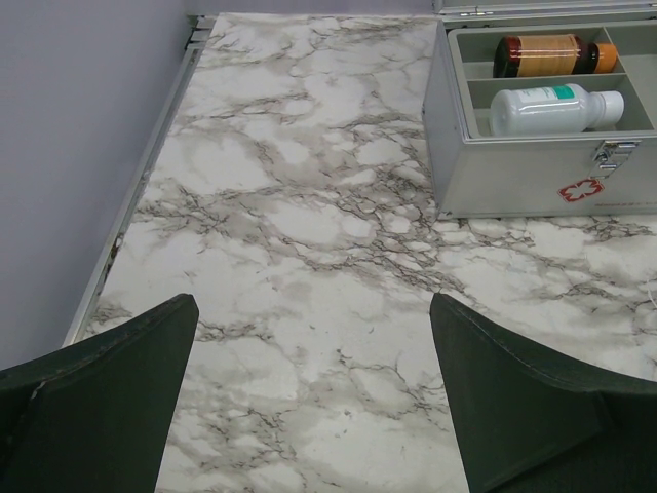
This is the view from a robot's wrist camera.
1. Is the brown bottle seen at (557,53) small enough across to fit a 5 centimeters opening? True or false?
true
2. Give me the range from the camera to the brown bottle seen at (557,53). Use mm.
355 millimeters
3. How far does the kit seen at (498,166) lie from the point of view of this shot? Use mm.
342 millimeters
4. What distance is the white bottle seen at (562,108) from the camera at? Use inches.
12.8 inches
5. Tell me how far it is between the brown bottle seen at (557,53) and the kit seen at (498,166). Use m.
0.121 meters
